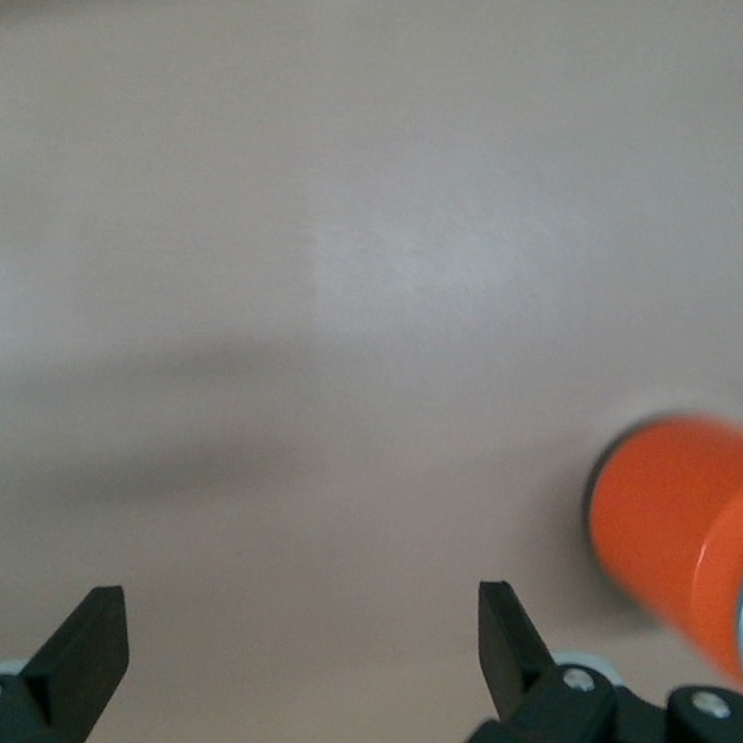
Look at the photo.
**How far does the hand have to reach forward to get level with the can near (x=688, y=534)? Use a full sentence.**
Moving straight along its axis, the tool tip reaches the level of the can near (x=688, y=534) after 9.6 inches.

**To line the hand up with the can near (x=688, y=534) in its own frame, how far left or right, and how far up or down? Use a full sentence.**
Aligning the claw with the can near (x=688, y=534) in the gripper's frame takes 10.1 inches right and 3.3 inches down.

